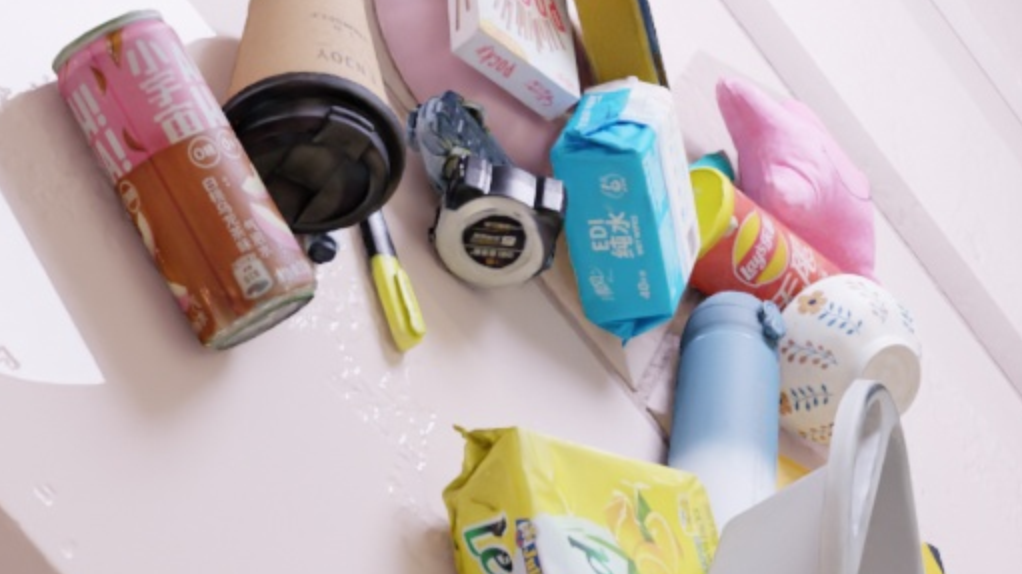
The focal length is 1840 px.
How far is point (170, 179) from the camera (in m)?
0.784
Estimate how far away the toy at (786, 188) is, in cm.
133.3
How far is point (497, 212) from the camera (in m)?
0.970
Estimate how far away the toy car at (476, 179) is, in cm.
102.7
